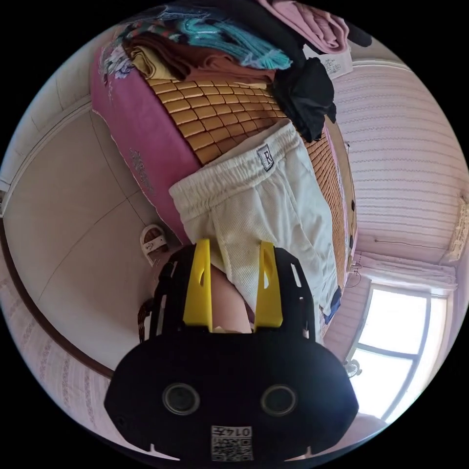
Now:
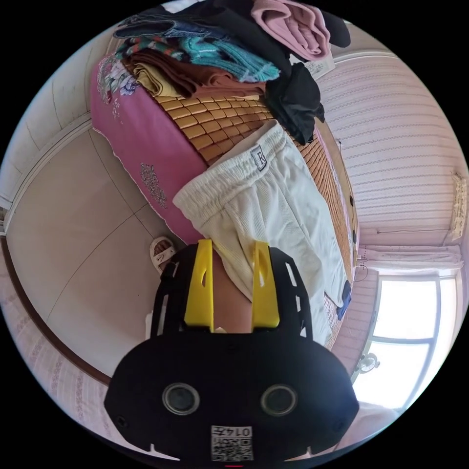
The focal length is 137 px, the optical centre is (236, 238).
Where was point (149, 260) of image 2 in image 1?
[139, 248]
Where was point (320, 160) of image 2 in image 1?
[326, 160]
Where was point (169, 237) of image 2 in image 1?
[161, 226]
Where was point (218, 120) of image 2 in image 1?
[214, 106]
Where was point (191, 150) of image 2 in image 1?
[179, 137]
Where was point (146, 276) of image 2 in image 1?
[135, 263]
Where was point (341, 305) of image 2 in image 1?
[328, 310]
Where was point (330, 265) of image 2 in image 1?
[323, 270]
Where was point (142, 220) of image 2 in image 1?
[135, 205]
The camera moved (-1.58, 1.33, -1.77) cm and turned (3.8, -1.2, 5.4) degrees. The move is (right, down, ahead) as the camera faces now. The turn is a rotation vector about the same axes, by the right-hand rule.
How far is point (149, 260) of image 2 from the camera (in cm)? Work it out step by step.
Same point in image 1: (139, 248)
Lens distortion: too large to triangulate
Depth by eye ≈ 46.4 cm
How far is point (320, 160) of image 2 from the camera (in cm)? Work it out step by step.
Same point in image 1: (326, 160)
Lens distortion: too large to triangulate
Depth by eye ≈ 47.3 cm
